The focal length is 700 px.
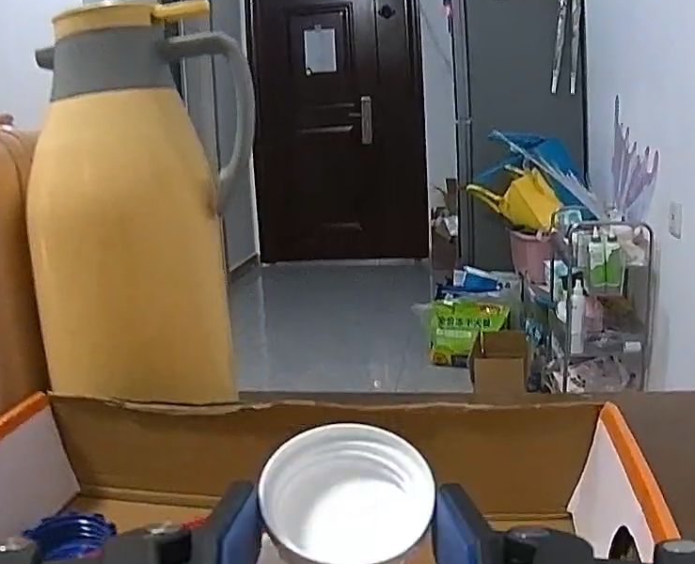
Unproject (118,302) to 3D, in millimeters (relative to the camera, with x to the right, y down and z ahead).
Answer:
(-148, 12, 436)

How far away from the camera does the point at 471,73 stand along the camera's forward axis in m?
2.79

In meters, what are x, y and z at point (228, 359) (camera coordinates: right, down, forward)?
(-0.085, 0.055, 0.495)

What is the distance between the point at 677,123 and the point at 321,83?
10.465ft

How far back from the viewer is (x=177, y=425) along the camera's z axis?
0.38 m

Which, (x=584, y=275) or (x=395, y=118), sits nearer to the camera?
(x=584, y=275)

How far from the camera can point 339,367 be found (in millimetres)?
2888

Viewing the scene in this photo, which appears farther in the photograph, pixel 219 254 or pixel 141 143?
pixel 219 254

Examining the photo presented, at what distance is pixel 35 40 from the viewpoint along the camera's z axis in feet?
8.25

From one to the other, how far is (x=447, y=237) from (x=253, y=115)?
3.30 m

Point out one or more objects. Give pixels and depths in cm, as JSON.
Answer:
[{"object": "white screw cap", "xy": [346, 504], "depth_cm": 14.3}]

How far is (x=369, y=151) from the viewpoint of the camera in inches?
178.23

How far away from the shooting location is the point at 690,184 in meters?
1.53

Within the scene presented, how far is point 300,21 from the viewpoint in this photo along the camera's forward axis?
445.0 centimetres

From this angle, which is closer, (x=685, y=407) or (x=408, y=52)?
(x=685, y=407)

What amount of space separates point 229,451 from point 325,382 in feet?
7.80

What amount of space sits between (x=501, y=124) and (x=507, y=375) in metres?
1.23

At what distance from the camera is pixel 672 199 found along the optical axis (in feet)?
5.46
